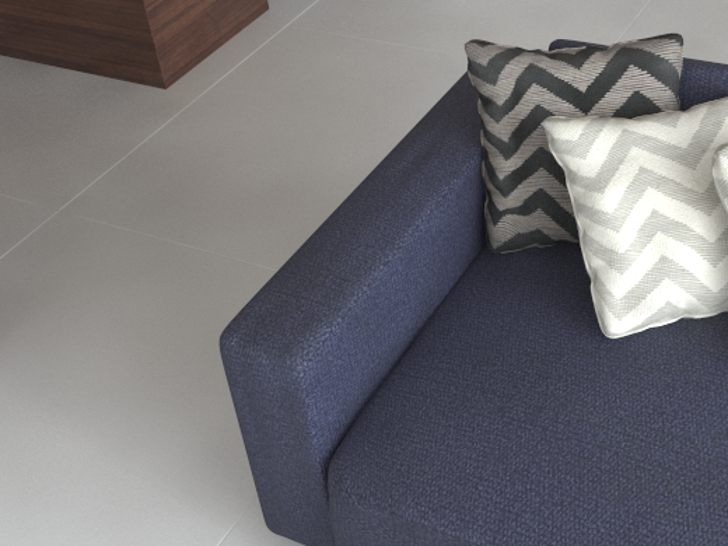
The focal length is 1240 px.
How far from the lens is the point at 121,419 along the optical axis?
8.72 feet

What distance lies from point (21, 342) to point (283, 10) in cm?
164

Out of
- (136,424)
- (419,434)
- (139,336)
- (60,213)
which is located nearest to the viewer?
(419,434)

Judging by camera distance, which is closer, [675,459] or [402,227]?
[675,459]

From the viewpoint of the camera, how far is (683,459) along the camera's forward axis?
6.35 ft

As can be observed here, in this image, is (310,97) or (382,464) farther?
(310,97)

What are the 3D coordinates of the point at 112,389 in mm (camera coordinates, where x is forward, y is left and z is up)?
(2732, 537, -247)

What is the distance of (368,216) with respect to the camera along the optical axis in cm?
222

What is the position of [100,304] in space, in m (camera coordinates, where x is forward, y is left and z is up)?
(2.97, 0.62, -0.07)

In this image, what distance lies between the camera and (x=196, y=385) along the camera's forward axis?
106 inches

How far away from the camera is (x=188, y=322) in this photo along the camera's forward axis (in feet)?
9.42

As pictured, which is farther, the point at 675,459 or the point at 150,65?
the point at 150,65

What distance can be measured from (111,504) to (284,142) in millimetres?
1273

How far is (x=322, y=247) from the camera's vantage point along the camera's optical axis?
7.14ft

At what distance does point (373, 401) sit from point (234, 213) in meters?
1.15

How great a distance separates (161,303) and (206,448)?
505 mm

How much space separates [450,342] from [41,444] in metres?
0.94

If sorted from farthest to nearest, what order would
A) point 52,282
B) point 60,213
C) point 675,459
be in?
point 60,213 → point 52,282 → point 675,459

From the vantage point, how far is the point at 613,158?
2.16m

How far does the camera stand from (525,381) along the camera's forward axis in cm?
211

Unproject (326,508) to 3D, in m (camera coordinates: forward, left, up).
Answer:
(2.17, 0.06, -0.40)

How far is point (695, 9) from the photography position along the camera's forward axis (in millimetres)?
3718

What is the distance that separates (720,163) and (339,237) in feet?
2.19
